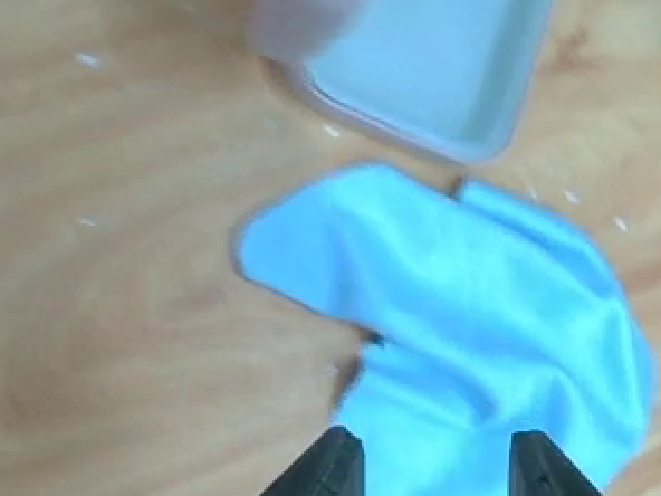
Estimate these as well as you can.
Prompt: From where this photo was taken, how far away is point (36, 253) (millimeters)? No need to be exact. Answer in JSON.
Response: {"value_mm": 246}

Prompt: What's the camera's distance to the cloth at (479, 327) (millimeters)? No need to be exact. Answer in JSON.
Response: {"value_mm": 289}

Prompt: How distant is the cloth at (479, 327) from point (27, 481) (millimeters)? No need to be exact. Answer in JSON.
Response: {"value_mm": 132}

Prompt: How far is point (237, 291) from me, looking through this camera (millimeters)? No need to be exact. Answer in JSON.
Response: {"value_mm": 264}

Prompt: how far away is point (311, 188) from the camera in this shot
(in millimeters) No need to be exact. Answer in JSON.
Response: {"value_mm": 271}

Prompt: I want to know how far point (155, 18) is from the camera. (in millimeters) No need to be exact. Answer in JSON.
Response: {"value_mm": 257}

